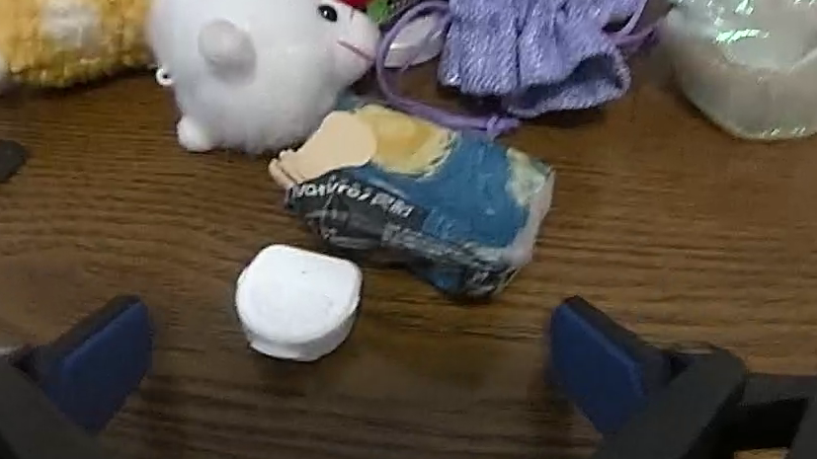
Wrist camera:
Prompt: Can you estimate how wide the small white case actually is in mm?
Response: 29mm

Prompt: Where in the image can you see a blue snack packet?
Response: 432,202

